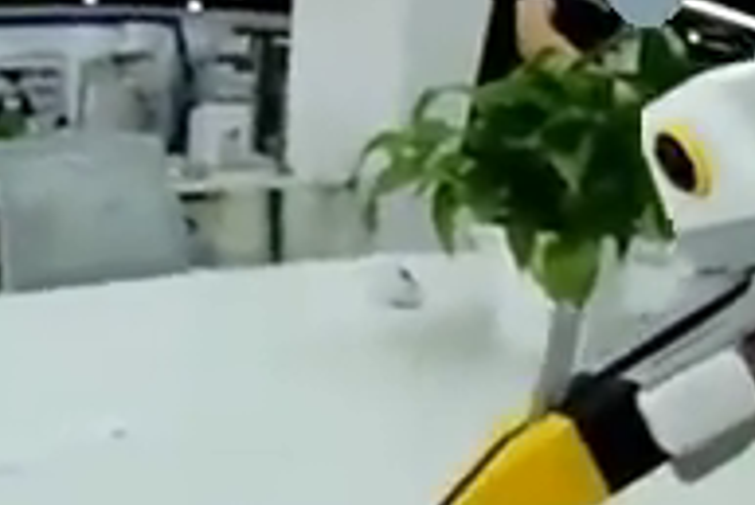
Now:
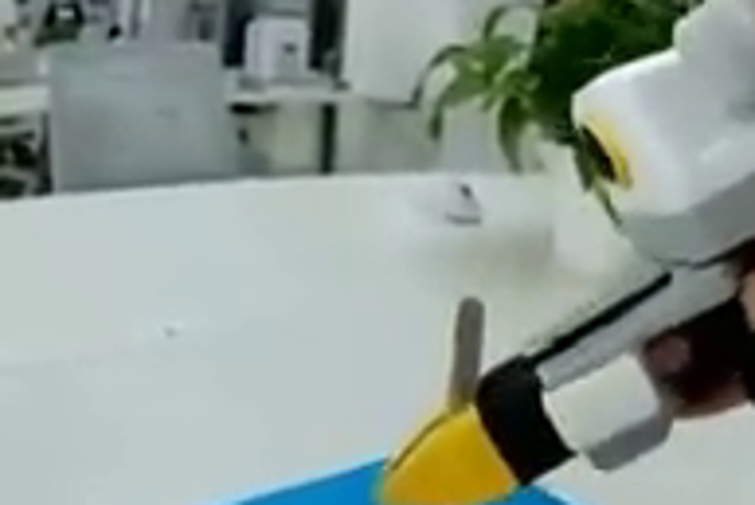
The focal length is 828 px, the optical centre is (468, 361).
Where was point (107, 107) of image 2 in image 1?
[55, 200]
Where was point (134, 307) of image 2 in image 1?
[83, 408]
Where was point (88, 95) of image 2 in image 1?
[36, 188]
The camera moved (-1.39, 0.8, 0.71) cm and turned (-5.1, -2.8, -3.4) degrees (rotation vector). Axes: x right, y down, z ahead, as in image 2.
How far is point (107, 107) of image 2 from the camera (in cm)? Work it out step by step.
Same point in image 1: (55, 200)
Lens distortion: too large to triangulate
Depth ≈ 159.9 cm
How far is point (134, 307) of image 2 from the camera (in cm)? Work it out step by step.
Same point in image 1: (83, 408)
Lens distortion: too large to triangulate
Depth ≈ 63.0 cm
